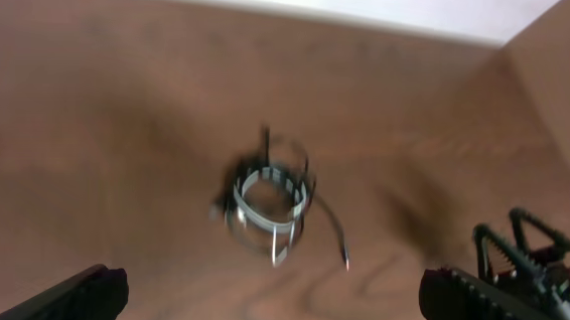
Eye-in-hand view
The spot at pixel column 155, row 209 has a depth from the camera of 44cm.
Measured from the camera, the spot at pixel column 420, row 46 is 82cm away.
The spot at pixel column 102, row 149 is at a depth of 44cm.
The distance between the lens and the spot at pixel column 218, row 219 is 46cm.
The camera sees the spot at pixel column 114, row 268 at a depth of 39cm.
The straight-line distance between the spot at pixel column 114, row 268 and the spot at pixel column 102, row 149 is 16cm.
